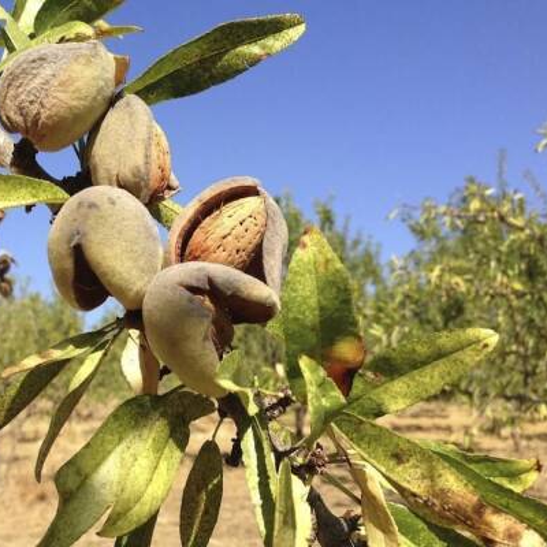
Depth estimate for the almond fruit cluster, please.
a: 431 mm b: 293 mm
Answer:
b
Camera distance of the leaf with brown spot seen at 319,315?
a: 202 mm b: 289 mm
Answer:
b
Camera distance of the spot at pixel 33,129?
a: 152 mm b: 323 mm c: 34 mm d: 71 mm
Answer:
b
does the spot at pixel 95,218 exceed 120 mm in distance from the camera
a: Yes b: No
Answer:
a
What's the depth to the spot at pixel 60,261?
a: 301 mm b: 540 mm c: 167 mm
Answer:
a
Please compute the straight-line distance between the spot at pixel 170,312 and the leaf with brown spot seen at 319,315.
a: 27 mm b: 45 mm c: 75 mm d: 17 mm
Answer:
b
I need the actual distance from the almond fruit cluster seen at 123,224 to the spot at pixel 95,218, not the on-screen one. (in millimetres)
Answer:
9 mm
